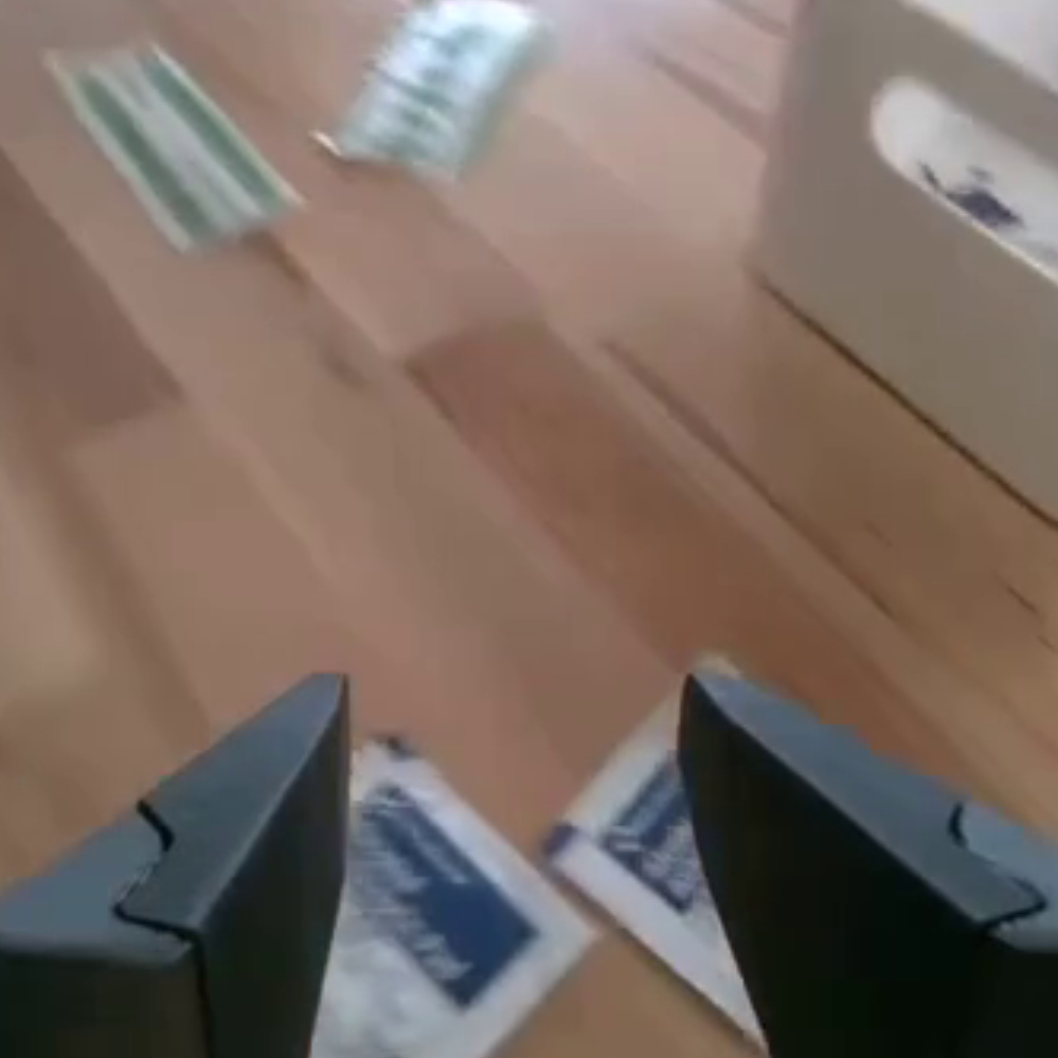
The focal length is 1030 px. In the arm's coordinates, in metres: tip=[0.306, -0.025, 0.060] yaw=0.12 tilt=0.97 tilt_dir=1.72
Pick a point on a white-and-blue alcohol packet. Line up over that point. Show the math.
White-and-blue alcohol packet: pixel (465, 935)
Where the gripper would land: (513, 910)
Gap right in the picture ≈ -0.008 m
Gap up in the picture ≈ -0.004 m
Picture right, in the arm's axes = (cos(yaw), sin(yaw)) = (cos(0.12), sin(0.12)) = (0.993, 0.120)
Picture up, in the arm's axes = (-sin(yaw), cos(yaw)) = (-0.120, 0.993)
Move = gap right × picture right + gap up × picture up = -0.008 × (0.993, 0.120) + (-0.004) × (-0.120, 0.993) = (-0.007, -0.005) m
New position = tip + move = (0.306, -0.025) + (-0.007, -0.005) = (0.299, -0.030) m
Length of the move = √((-0.007)² + (-0.005)²) = 0.009 m
Lined up already (within 0.02 m)? 0.009 < 0.02, so yes
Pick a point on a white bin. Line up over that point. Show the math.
White bin: pixel (980, 233)
Where the gripper would land: (513, 910)
Gap right in the picture ≈ 0.092 m
Gap up in the picture ≈ 0.113 m
Picture right, in the arm's axes = (cos(yaw), sin(yaw)) = (cos(0.12), sin(0.12)) = (0.993, 0.120)
Picture up, in the arm's axes = (-sin(yaw), cos(yaw)) = (-0.120, 0.993)
Move = gap right × picture right + gap up × picture up = 0.092 × (0.993, 0.120) + 0.113 × (-0.120, 0.993) = (0.078, 0.123) m
New position = tip + move = (0.306, -0.025) + (0.078, 0.123) = (0.384, 0.098) m
Length of the move = √(0.078² + 0.123²) = 0.146 m
Lined up already (within 0.02 m)? 0.146 ≥ 0.02, so no
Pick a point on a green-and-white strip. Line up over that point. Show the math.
Green-and-white strip: pixel (176, 147)
Where the gripper would land: (513, 910)
Gap right in the picture ≈ -0.086 m
Gap up in the picture ≈ 0.206 m
Picture right, in the arm's axes = (cos(yaw), sin(yaw)) = (cos(0.12), sin(0.12)) = (0.993, 0.120)
Picture up, in the arm's axes = (-sin(yaw), cos(yaw)) = (-0.120, 0.993)
Move = gap right × picture right + gap up × picture up = -0.086 × (0.993, 0.120) + 0.206 × (-0.120, 0.993) = (-0.110, 0.194) m
New position = tip + move = (0.306, -0.025) + (-0.110, 0.194) = (0.196, 0.169) m
Length of the move = √((-0.110)² + 0.194²) = 0.223 m
Lined up already (within 0.02 m)? 0.223 ≥ 0.02, so no
